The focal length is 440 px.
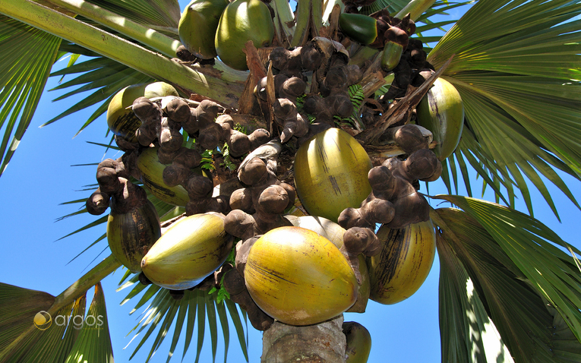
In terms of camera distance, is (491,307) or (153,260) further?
(491,307)

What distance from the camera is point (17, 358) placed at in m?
2.56

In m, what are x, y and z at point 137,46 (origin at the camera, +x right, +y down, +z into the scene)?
(-0.76, -0.67, 2.17)

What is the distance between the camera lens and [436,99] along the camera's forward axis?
6.57 feet

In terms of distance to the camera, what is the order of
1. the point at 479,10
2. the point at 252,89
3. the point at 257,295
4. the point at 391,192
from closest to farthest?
the point at 257,295, the point at 391,192, the point at 252,89, the point at 479,10

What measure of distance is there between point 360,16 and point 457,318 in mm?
1654

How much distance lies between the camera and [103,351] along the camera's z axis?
2.63 metres

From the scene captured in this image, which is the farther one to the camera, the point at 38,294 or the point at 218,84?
the point at 38,294

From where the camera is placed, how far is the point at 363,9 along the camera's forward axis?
379 cm

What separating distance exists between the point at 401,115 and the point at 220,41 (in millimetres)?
955

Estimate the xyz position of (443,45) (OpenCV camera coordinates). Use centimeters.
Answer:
(90, -80, 259)

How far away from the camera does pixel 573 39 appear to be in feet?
7.07

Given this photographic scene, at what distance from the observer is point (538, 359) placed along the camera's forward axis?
2182 millimetres

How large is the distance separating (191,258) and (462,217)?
1.55 meters

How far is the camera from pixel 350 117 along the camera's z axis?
2.09m

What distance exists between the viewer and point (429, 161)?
59.7 inches

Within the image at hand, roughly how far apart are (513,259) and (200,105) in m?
1.50

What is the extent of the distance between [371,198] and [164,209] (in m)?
2.45

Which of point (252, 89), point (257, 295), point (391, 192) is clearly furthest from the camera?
point (252, 89)

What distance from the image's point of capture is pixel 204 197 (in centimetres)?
176

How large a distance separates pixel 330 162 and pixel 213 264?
575mm

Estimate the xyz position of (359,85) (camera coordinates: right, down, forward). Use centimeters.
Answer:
(35, -48, 221)

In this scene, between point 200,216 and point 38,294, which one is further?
point 38,294
